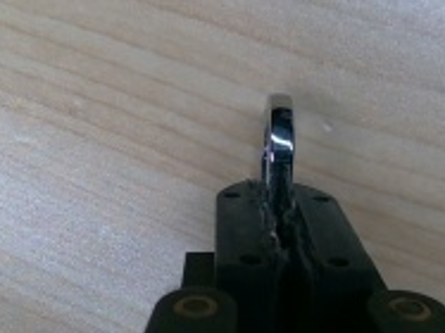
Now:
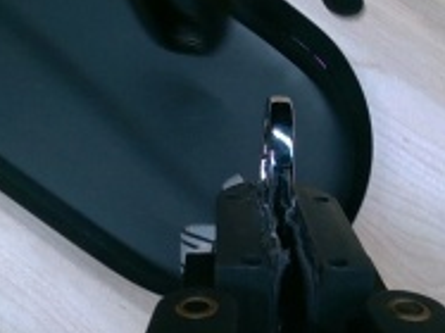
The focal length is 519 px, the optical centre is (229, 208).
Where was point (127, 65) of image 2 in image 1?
out of view
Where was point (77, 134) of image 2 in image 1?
out of view
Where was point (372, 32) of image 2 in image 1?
out of view
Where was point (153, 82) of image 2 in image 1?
out of view
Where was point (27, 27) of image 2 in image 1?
out of view
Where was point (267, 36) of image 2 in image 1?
out of view
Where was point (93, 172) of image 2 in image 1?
out of view
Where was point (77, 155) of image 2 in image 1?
out of view
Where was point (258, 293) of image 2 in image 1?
on the gripper
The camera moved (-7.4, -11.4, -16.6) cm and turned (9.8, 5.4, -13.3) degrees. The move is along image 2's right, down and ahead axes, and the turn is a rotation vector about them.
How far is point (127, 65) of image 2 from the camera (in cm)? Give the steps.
Same point in image 1: out of view, so can't triangulate
Depth by eye ≈ 27.8 cm
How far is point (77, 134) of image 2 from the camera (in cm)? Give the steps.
Same point in image 1: out of view, so can't triangulate
Depth by eye ≈ 27.6 cm
